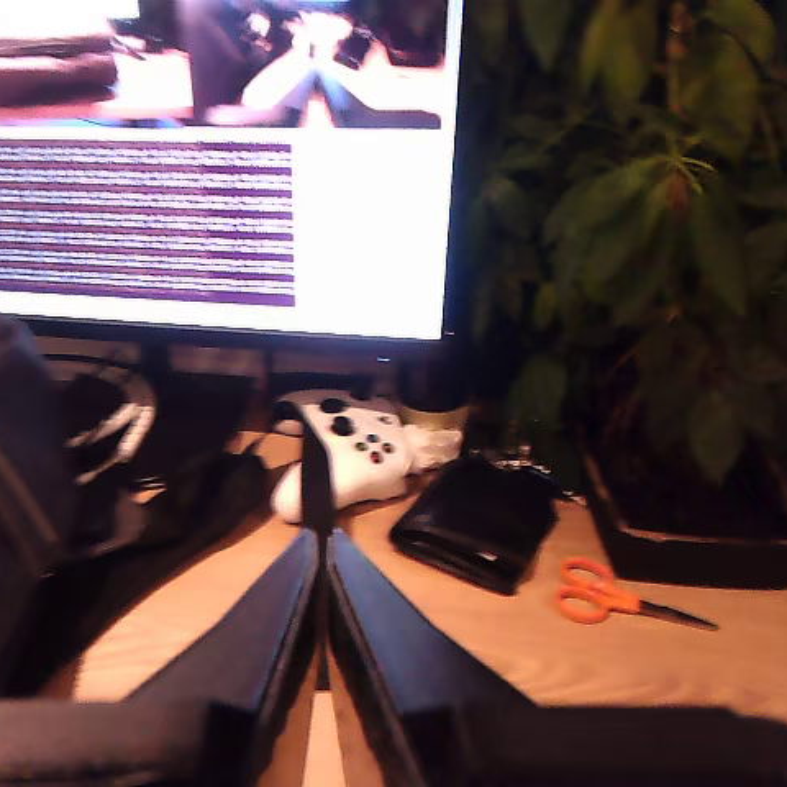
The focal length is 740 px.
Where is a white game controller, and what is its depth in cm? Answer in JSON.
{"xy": [361, 433], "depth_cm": 57.8}
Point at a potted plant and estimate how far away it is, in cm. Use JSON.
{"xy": [661, 348], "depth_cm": 47.7}
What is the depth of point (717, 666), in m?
0.44
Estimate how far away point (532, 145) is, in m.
0.49
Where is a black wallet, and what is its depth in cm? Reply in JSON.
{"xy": [482, 517], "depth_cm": 51.9}
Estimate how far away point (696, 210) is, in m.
0.40
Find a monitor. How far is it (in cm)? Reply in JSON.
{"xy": [86, 168], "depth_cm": 53.7}
